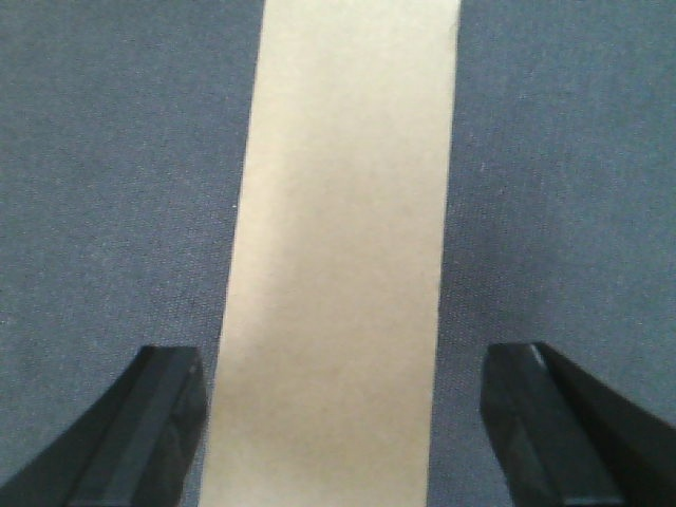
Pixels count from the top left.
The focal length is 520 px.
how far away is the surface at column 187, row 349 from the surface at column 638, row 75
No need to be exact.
31 centimeters
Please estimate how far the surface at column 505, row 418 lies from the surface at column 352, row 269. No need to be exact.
approx 4 centimeters
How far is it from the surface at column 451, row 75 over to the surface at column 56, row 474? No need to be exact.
I get 11 centimeters.
